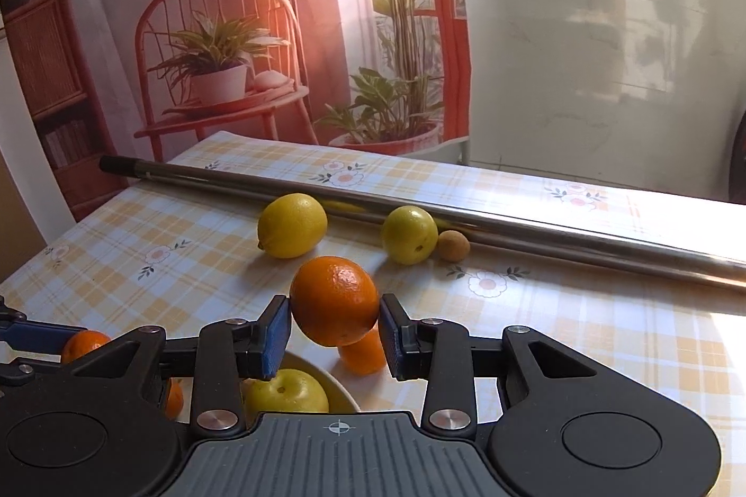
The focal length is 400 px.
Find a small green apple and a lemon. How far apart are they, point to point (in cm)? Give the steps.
Small green apple: at (292, 391), depth ≈ 18.9 cm
Lemon: at (292, 224), depth ≈ 33.1 cm
Gap across the image ≈ 8.3 cm
Depth gap = 33.1 - 18.9 = 14.2 cm
Straight-line distance = √(gap across the image² + depth gap²) = √(8.3² + 14.2²) = 16.4 cm
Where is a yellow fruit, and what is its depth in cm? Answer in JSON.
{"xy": [454, 246], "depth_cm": 31.0}
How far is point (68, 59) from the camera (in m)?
0.762
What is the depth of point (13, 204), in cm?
92.3
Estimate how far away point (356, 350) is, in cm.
23.4
